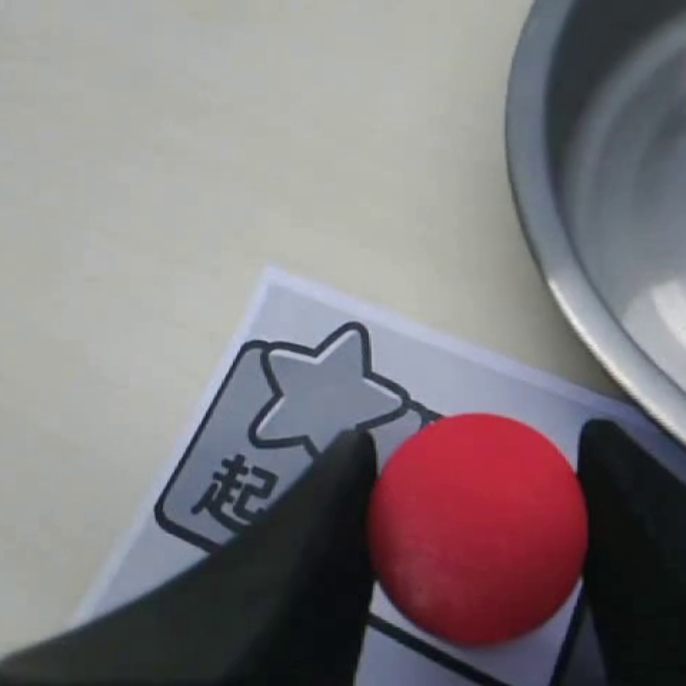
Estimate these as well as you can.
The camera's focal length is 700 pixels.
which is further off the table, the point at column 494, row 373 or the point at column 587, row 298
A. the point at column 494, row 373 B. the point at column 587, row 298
B
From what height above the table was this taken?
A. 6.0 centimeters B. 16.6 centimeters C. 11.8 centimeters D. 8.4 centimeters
B
